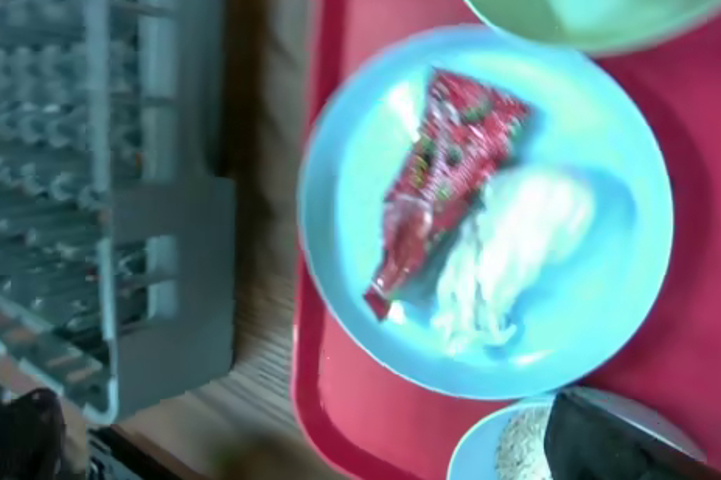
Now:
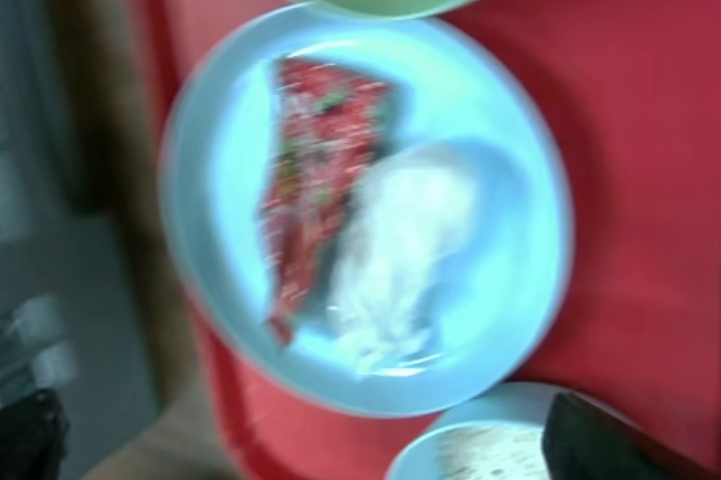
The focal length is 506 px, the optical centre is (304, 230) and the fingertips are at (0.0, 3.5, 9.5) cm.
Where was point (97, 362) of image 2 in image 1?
[193, 306]
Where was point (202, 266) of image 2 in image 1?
[313, 238]
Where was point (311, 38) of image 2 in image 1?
[468, 56]
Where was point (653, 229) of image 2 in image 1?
out of view
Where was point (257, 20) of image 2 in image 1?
[426, 32]
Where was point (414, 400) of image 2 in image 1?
[487, 386]
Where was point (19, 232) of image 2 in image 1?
[166, 175]
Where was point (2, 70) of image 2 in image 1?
[187, 42]
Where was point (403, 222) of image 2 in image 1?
[522, 222]
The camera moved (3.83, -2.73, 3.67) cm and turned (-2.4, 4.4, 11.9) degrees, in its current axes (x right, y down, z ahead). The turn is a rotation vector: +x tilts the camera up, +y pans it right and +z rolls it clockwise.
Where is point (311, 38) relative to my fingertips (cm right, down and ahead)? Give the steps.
Match in image 1: (468, 56)
Lens distortion: small
Without the rotation = (468, 56) rotated by (2.4, -4.4, -11.9) degrees = (388, 9)
Shift in x = 388 − 311 = 77 px
Pixels from centre = 388 − 304 = 84 px
Depth = (focal length × move right − pixels from centre × move ahead) / shift = (506 × 3.83 − 84 × 3.67) / 77 = (1937.98 − 308.28) / 77 = 1629.7 / 77 = 21.2 cm
Right of the camera = (x − centre x) × depth / focal length = (311 − 304) × 21.2 / 506 = 0.3 cm
Down from the camera = (y − centre y) × depth / focal length = (38 − 230) × 21.2 / 506 = -8.0 cm
Offset = (right, down, depth) − fingertips = (0.3, -8.0, 21.2) − (0.0, 3.5, 9.5) = (0.3, -11.5, 11.7) cm
Between the fingers? no
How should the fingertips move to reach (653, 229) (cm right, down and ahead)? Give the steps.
Match in image 1: out of view, so can't triangulate
Depth by eye ≈ 17.6 cm
Right of the camera ≈ 12.3 cm
Down from the camera ≈ 0.0 cm
Offset = (right, down, depth) − fingertips = (12.3, 0.0, 17.6) − (0.0, 3.5, 9.5) = (12.3, -3.5, 8.1) cm
Between the fingers? no
